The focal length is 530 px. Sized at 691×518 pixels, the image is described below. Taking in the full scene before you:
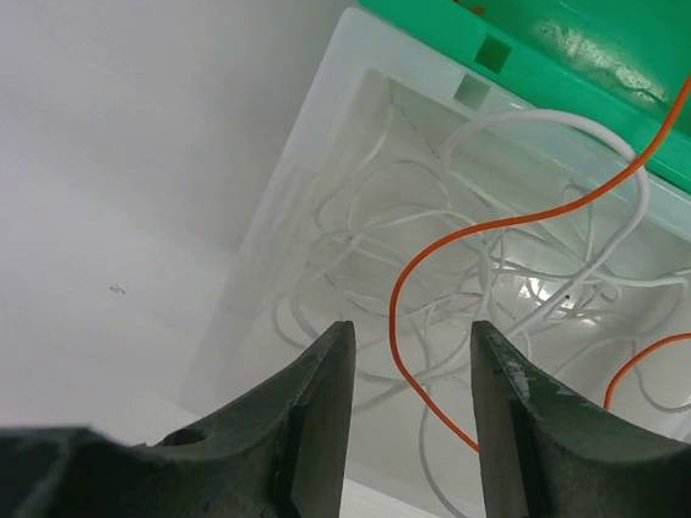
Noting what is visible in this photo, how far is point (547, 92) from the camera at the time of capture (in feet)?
0.395

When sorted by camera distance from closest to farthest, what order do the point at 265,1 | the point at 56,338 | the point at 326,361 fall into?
the point at 326,361 → the point at 265,1 → the point at 56,338

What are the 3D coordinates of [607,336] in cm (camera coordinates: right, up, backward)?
(11.3, -3.3, -21.5)

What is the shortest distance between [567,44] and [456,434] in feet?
0.474

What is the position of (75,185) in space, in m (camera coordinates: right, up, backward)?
(-0.107, 0.030, -0.229)

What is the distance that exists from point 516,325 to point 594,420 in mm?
147

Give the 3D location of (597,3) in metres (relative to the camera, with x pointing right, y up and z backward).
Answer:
(0.090, 0.092, -0.179)

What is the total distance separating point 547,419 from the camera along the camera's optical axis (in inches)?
2.95

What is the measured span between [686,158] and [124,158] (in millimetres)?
199

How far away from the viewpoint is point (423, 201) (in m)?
0.207

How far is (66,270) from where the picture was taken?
0.241m

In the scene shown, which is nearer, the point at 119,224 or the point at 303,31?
the point at 303,31

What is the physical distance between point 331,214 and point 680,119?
0.459 feet

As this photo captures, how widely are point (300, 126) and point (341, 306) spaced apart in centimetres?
10.9

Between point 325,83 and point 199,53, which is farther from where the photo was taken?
point 199,53

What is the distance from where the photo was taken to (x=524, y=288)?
21.3 centimetres

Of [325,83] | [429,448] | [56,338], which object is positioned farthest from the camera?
[56,338]

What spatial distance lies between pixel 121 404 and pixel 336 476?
181mm

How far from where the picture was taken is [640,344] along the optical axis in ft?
0.692

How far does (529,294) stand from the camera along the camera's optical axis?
0.214 metres

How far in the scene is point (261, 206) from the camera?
0.466ft

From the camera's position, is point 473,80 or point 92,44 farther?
point 92,44

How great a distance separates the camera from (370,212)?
21.2cm
